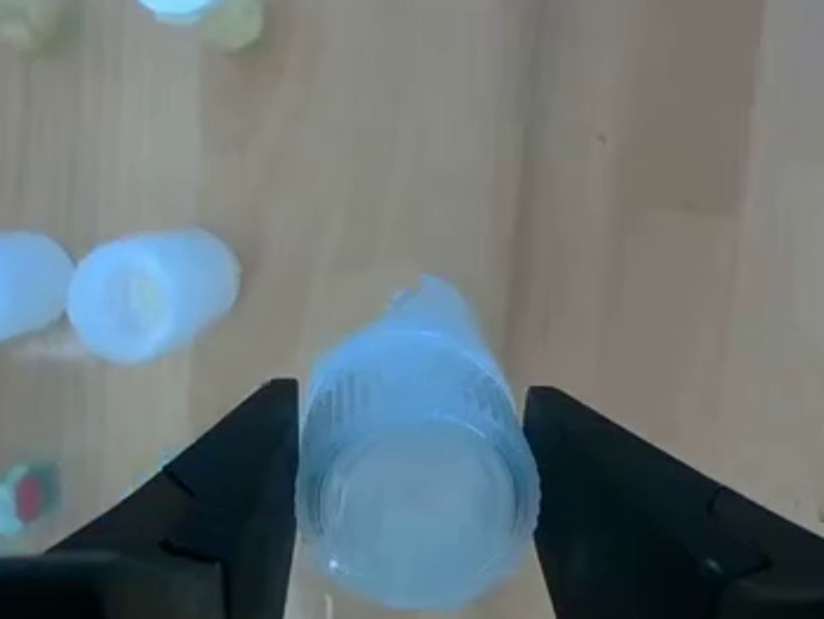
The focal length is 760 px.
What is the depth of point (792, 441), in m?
0.289
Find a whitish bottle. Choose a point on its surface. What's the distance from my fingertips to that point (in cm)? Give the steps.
Where the fingertips would meet: pixel (424, 422), depth ≈ 11.0 cm
Whitish bottle: pixel (415, 476), depth ≈ 9.5 cm
Forward = object depth - fingertip depth = 9.5 - 11.0 = -1.5 cm
Right of the fingertips ≈ -0.2 cm
Down from the fingertips ≈ 0.4 cm
Straight-line distance = √(forward² + right² + down²) = √((-1.5)² + (-0.2)² + 0.4²) = 1.6 cm
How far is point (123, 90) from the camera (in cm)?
24.7
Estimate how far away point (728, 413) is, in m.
0.289
